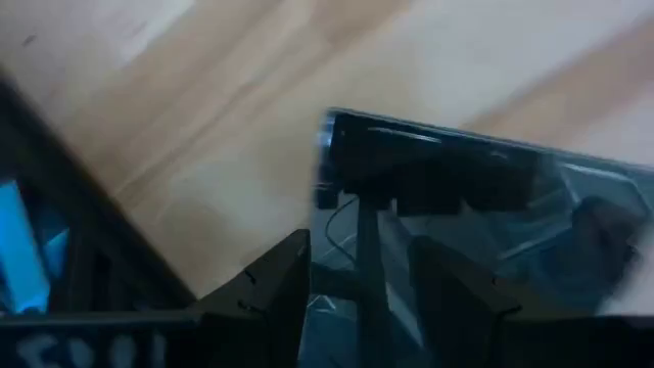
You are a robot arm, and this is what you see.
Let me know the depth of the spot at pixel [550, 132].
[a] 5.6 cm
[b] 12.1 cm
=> [b] 12.1 cm
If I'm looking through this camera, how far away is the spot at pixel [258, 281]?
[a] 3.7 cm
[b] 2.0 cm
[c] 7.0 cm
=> [c] 7.0 cm
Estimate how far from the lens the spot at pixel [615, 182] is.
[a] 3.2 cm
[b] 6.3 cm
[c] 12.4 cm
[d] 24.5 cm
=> [c] 12.4 cm
